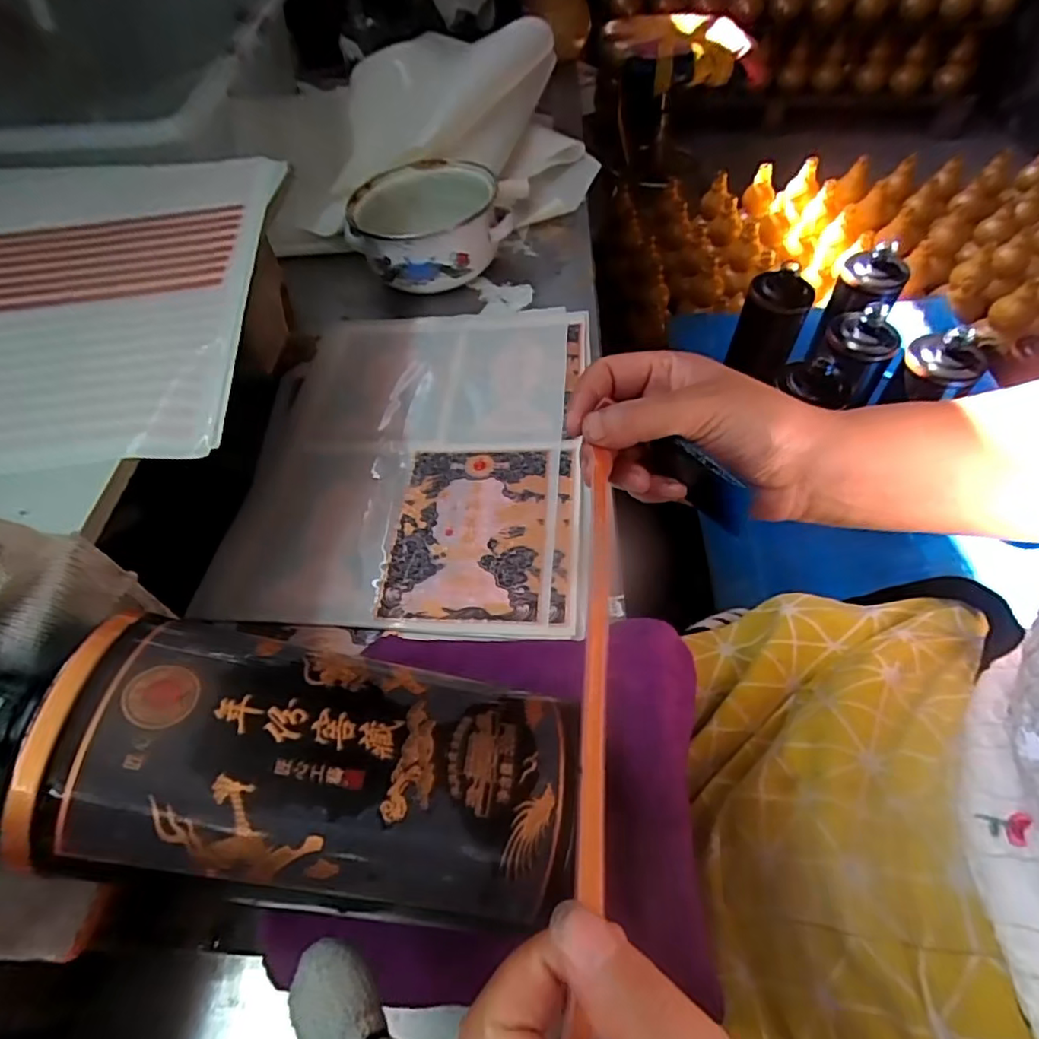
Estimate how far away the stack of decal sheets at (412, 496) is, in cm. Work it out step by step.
Opposite edges: (187, 611), (582, 611)
True size ≈ 29.0 cm
Size in pixels = 582 − 187 = 395 px
Focal length ≈ 600 px
Depth = focal length × true size ÷ size in pixels = 600 × 29.0 ÷ 395 = 44.1 cm
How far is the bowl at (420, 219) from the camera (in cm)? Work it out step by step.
Opposite edges: (345, 225), (515, 225)
True size ≈ 16.3 cm
Size in pixels = 515 − 345 = 170 px
Depth = focal length × true size ÷ size in pixels = 600 × 16.3 ÷ 170 = 57.5 cm
